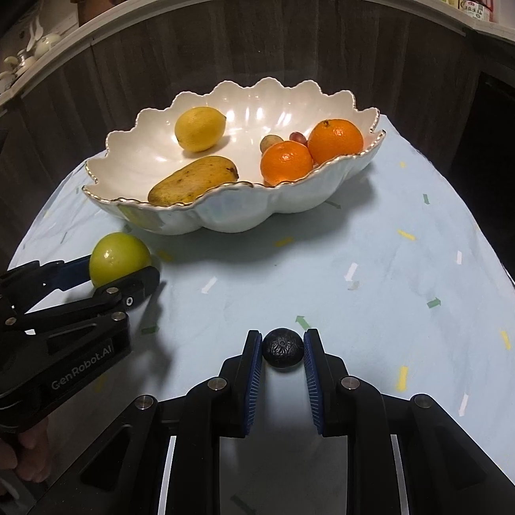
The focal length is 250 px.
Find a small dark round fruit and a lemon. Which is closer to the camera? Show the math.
Small dark round fruit: pixel (283, 349), depth ≈ 11.2 cm
Lemon: pixel (200, 127), depth ≈ 21.8 cm
Compare the depths: 11.2 < 21.8
Closer: small dark round fruit
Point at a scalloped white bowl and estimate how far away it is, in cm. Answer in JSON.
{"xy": [145, 154], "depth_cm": 23.1}
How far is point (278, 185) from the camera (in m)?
0.125
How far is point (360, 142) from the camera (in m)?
0.168
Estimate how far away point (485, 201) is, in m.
0.465
